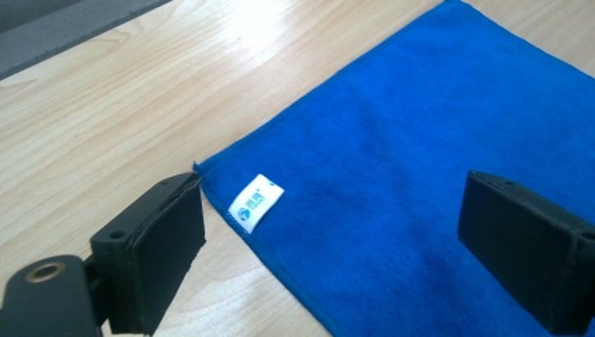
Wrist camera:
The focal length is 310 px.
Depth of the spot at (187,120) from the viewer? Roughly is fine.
226 millimetres
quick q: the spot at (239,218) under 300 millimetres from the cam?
yes
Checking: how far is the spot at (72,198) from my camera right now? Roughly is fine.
195 millimetres
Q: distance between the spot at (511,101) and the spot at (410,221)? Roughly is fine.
140 millimetres
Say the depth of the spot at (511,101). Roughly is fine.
240 millimetres
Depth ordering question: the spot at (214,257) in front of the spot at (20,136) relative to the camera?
yes
